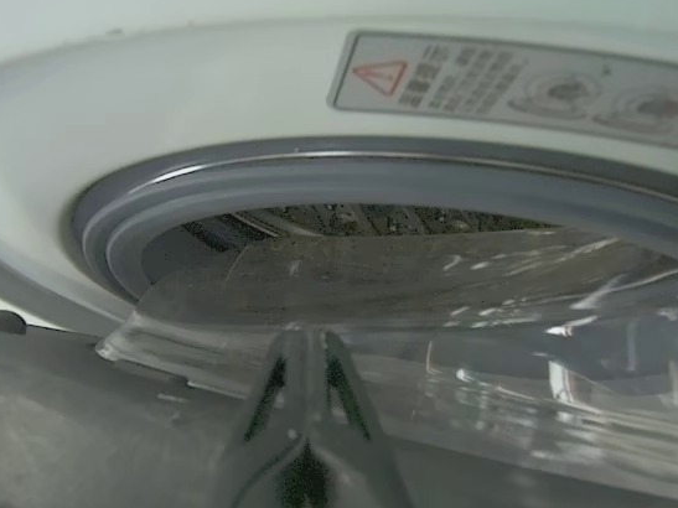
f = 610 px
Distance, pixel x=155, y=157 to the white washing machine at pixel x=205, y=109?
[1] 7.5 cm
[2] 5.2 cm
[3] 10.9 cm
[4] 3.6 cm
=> [4] 3.6 cm
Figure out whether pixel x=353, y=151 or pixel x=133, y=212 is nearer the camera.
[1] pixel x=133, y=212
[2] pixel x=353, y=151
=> [2] pixel x=353, y=151
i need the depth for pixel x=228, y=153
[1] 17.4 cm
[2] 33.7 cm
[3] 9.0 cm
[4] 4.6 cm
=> [1] 17.4 cm
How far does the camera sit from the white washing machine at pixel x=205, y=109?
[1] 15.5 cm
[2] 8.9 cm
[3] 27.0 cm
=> [1] 15.5 cm
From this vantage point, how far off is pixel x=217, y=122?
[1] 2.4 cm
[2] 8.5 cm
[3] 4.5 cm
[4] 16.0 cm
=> [4] 16.0 cm
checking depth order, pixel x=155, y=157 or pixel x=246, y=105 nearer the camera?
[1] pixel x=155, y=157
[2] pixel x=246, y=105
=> [2] pixel x=246, y=105
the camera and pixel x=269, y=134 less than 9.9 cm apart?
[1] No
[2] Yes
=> [1] No
